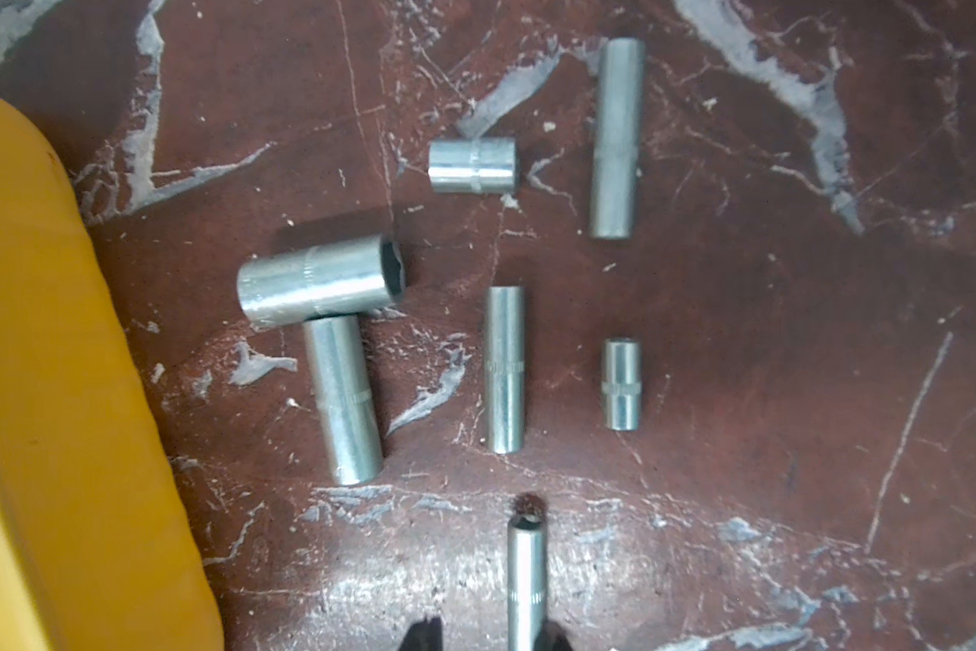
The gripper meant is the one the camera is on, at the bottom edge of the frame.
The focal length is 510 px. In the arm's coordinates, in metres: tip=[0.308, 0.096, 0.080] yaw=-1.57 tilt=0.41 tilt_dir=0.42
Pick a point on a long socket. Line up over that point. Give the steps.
Long socket: at (506, 295)
Spot straight below the gripper: (522, 507)
Gap right in the picture ≈ -0.004 m
Gap up in the picture ≈ 0.062 m
Picture right, in the arm's axes = (cos(yaw), sin(yaw)) = (cos(-1.57), sin(-1.57)) = (0.001, -1.000)
Picture up, in the arm's axes = (-sin(yaw), cos(yaw)) = (1.000, 0.001)
Move = gap right × picture right + gap up × picture up = -0.004 × (0.001, -1.000) + 0.062 × (1.000, 0.001) = (0.062, 0.004) m
Goal = tip + move = (0.308, 0.096) + (0.062, 0.004) = (0.370, 0.100) m
Length of the move = √(0.062² + 0.004²) = 0.062 m
Lined up to begin with (within 0.02 m)? 0.062 ≥ 0.02, so no
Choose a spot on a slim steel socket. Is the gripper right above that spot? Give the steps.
Slim steel socket: at (335, 339)
Spot straight below the gripper: (522, 507)
Gap right in the picture ≈ -0.056 m
Gap up in the picture ≈ 0.050 m
Picture right, in the arm's axes = (cos(yaw), sin(yaw)) = (cos(-1.57), sin(-1.57)) = (0.001, -1.000)
Picture up, in the arm's axes = (-sin(yaw), cos(yaw)) = (1.000, 0.001)
Move = gap right × picture right + gap up × picture up = -0.056 × (0.001, -1.000) + 0.050 × (1.000, 0.001) = (0.050, 0.056) m
Goal = tip + move = (0.308, 0.096) + (0.050, 0.056) = (0.358, 0.152) m
Length of the move = √(0.050² + 0.056²) = 0.075 m
Lined up (within 0.02 m)? 0.075 ≥ 0.02, so no
